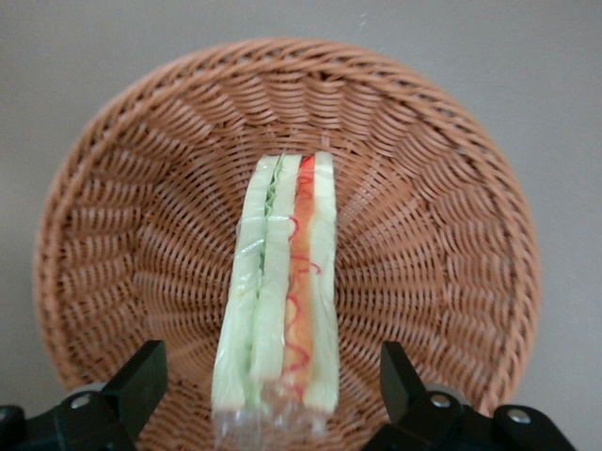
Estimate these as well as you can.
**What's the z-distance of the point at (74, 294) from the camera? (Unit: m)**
Approx. 0.228 m

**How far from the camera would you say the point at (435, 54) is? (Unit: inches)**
Approx. 9.2 in

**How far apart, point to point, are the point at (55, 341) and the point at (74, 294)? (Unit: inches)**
Approx. 1.1 in

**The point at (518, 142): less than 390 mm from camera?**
Yes

